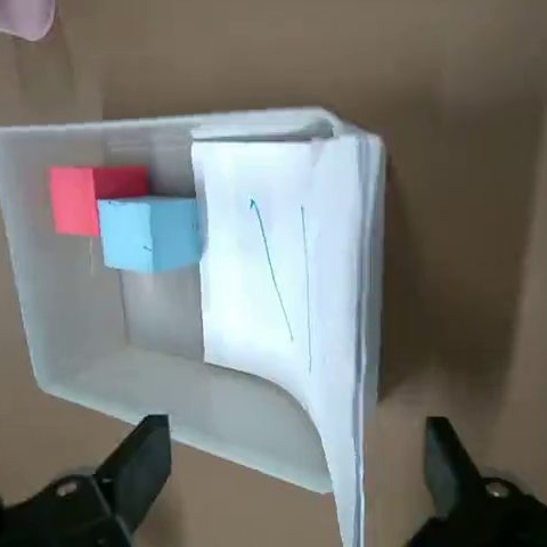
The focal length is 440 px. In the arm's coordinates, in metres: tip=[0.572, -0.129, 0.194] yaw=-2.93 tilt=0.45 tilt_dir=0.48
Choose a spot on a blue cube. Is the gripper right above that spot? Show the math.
Blue cube: pixel (148, 231)
Where the gripper would land: (350, 371)
Offset right in the picture ~ -0.221 m
Offset up in the picture ~ 0.039 m
Picture right, in the arm's axes = (cos(yaw), sin(yaw)) = (cos(-2.93), sin(-2.93)) = (-0.978, -0.210)
Picture up, in the arm's axes = (-sin(yaw), cos(yaw)) = (0.210, -0.978)
Move = offset right * picture right + offset up * picture up = -0.221 * (-0.978, -0.210) + 0.039 * (0.210, -0.978) = (0.224, 0.008) m
New position = tip + move = (0.572, -0.129) + (0.224, 0.008) = (0.796, -0.121) m
Length of the move = sqrt(0.224**2 + 0.008**2) = 0.224 m
Lined up (within 0.02 m)? 0.224 >= 0.02, so no
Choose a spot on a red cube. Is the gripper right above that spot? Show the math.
Red cube: pixel (97, 197)
Where the gripper would land: (350, 371)
Offset right in the picture ~ -0.281 m
Offset up in the picture ~ 0.065 m
Picture right, in the arm's axes = (cos(yaw), sin(yaw)) = (cos(-2.93), sin(-2.93)) = (-0.978, -0.210)
Picture up, in the arm's axes = (-sin(yaw), cos(yaw)) = (0.210, -0.978)
Move = offset right * picture right + offset up * picture up = -0.281 * (-0.978, -0.210) + 0.065 * (0.210, -0.978) = (0.288, -0.005) m
New position = tip + move = (0.572, -0.129) + (0.288, -0.005) = (0.860, -0.134) m
Length of the move = sqrt(0.288**2 + (-0.005)**2) = 0.288 m
Lined up (within 0.02 m)? 0.288 >= 0.02, so no
